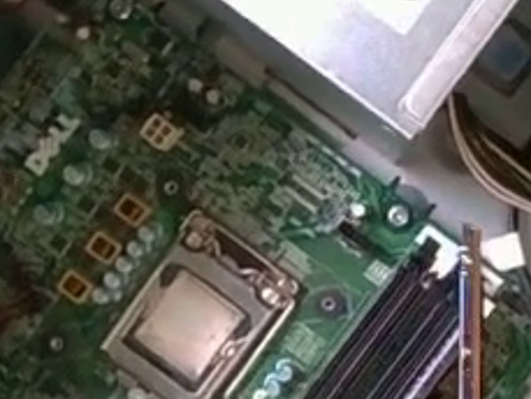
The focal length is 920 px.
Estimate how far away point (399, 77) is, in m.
0.210
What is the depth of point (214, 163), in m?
0.352
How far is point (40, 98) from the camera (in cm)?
34.8
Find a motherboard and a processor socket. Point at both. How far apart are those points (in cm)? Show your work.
Motherboard: pixel (126, 381), depth ≈ 35.3 cm
Processor socket: pixel (207, 309), depth ≈ 35.0 cm
Offset across the image ≈ 4.3 cm
Depth offset = 35.3 − 35.0 = 0.3 cm
Straight-line distance = √(offset across the image² + depth offset²) = √(4.3² + 0.3²) = 4.3 cm
